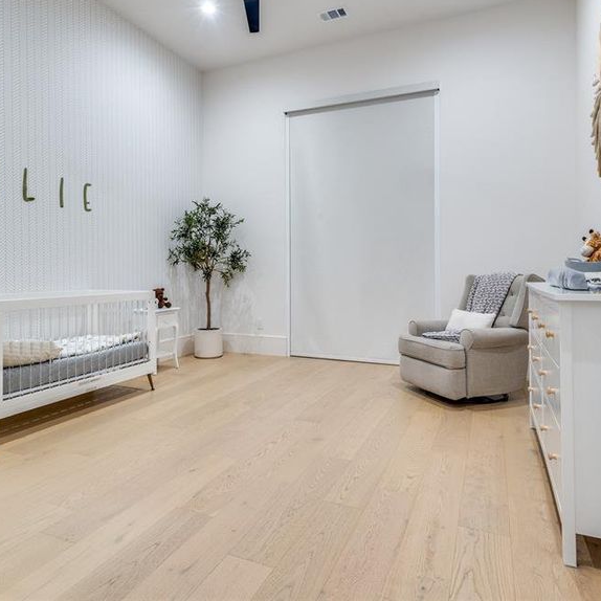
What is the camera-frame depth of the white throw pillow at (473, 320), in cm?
329.3
